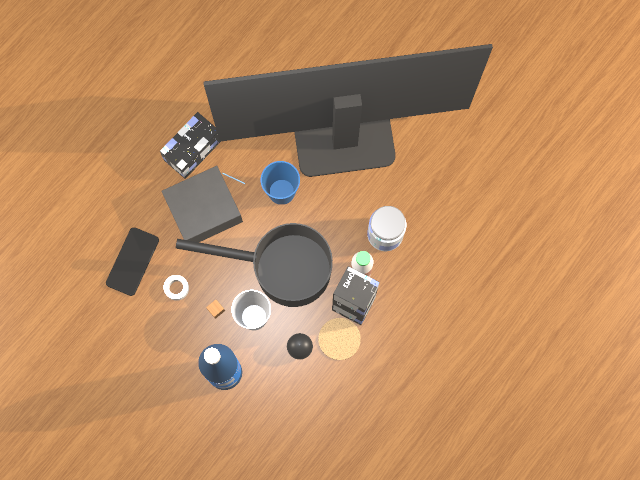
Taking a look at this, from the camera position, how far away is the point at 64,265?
2460 millimetres

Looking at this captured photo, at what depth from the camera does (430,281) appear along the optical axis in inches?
96.54

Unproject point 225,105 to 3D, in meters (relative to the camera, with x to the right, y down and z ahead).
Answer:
(-0.189, -0.269, 2.215)

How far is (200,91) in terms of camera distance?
2552mm

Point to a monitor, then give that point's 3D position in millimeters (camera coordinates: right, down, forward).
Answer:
(346,104), at (54, -275, 2249)

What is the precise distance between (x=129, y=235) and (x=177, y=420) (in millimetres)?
424

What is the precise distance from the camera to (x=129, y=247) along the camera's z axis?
2.460m

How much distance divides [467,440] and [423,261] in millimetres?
401

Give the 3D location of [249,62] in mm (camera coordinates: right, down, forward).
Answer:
(-163, -411, 2568)

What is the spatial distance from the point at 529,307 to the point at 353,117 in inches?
22.70

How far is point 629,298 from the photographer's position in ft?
8.018

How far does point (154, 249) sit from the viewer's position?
2.461 m

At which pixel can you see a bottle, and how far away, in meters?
(362,262), 2.322 meters

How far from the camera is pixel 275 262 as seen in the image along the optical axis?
2.457m

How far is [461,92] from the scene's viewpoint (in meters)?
2.335

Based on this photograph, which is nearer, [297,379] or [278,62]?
[297,379]

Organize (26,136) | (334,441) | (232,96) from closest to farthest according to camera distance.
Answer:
1. (232,96)
2. (334,441)
3. (26,136)

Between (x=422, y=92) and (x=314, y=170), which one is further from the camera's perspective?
(x=314, y=170)

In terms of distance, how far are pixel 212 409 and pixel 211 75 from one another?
2.512 ft
